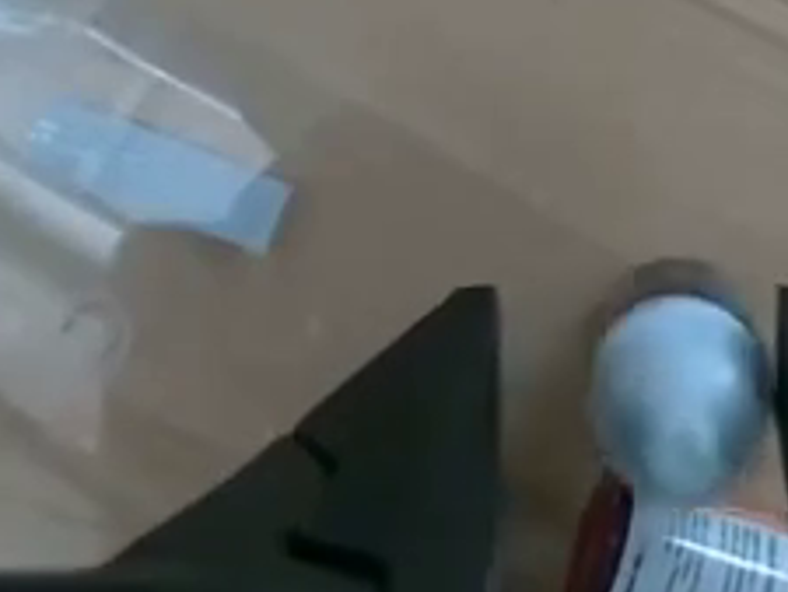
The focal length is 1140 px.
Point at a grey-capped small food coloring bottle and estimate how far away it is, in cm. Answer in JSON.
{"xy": [677, 376], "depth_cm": 12.6}
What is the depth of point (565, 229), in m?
0.143
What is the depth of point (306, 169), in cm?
14.3
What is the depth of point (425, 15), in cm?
14.3
